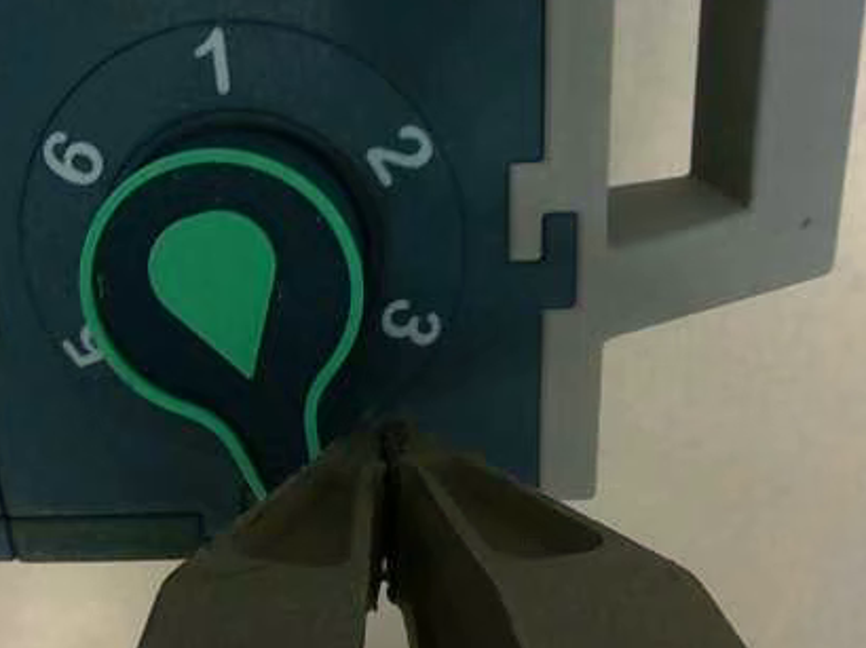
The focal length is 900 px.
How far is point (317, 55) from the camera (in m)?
0.138
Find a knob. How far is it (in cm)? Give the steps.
Pixel: (178, 288)
Edge pixels: (120, 181), (339, 370)
Size in pixels = sqrt((339 - 120)^2 + (370 - 181)^2) = 289 px
Real size: about 4.2 cm
Distance from the camera = focal length * real size / size in pixels = 900 * 4.2 / 289 = 13.1 cm
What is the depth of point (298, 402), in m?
0.138
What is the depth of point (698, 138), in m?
0.161
